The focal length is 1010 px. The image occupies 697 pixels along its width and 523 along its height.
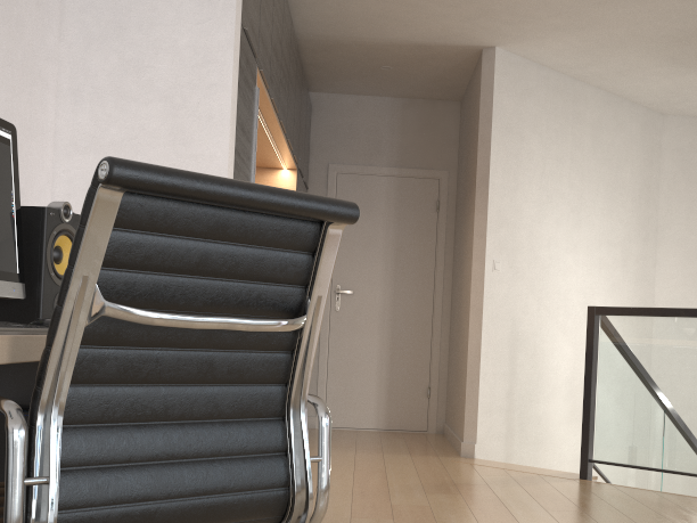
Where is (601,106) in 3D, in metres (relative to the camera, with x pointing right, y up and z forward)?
(1.91, 1.17, 7.57)

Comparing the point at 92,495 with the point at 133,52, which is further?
the point at 133,52

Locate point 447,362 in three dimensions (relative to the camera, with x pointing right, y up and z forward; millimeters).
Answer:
(798, -820, 8115)

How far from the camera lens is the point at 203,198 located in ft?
4.78

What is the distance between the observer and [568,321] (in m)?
7.25

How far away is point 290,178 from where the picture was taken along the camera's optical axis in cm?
700

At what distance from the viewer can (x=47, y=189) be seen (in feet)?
11.7

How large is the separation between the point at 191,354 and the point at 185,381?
0.14ft

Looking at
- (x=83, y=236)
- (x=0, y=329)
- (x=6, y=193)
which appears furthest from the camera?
(x=6, y=193)

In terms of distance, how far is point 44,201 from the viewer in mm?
3554

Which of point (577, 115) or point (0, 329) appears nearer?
point (0, 329)

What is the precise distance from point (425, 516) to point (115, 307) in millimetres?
3125

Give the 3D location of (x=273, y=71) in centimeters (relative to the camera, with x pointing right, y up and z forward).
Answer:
(-36, 93, 511)

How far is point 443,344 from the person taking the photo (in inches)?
320

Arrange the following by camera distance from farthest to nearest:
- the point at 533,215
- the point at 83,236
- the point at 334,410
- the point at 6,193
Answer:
1. the point at 334,410
2. the point at 533,215
3. the point at 6,193
4. the point at 83,236

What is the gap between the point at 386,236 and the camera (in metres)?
8.19

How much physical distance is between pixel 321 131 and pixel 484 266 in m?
2.28

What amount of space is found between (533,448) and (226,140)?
410 centimetres

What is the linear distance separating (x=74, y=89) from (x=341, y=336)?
4.74 m

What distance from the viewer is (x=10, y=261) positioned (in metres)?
2.69

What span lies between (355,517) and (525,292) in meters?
3.04

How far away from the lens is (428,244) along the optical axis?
8.18m

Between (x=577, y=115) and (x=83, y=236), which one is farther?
(x=577, y=115)
